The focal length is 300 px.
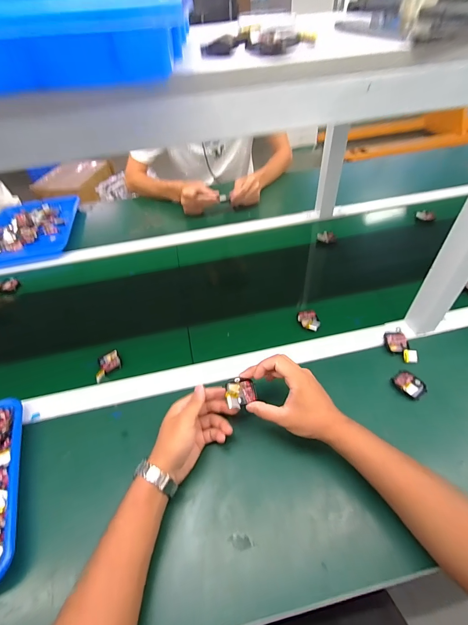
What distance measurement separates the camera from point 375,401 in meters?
0.485

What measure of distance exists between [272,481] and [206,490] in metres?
0.091

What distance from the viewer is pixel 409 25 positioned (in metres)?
0.382

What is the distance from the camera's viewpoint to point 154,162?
3.409 feet

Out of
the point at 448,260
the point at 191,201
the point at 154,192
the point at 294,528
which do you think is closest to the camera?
the point at 294,528

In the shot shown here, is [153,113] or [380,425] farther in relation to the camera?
[153,113]

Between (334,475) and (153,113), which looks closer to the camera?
(334,475)

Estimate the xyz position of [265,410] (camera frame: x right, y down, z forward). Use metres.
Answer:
(0.042, 0.130, 0.401)

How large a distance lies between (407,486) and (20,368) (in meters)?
0.697

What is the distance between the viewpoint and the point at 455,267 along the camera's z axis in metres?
0.453

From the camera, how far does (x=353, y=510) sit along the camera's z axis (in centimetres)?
38.2

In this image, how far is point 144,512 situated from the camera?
1.129ft

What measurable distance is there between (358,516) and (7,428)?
509 mm

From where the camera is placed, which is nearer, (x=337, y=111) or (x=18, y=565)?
(x=18, y=565)

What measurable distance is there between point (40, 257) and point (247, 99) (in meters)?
0.760

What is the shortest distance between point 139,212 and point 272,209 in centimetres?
48.6

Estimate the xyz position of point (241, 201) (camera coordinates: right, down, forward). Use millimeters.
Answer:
(22, -320, 873)

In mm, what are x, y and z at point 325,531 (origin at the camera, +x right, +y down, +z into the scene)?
(113, 270, 373)

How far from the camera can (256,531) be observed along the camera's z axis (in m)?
0.377

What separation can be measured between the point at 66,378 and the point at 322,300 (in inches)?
30.71

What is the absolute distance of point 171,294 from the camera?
4.147ft

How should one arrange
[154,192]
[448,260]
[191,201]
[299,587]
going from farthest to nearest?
[154,192]
[191,201]
[448,260]
[299,587]

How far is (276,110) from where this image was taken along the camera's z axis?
93.1 cm
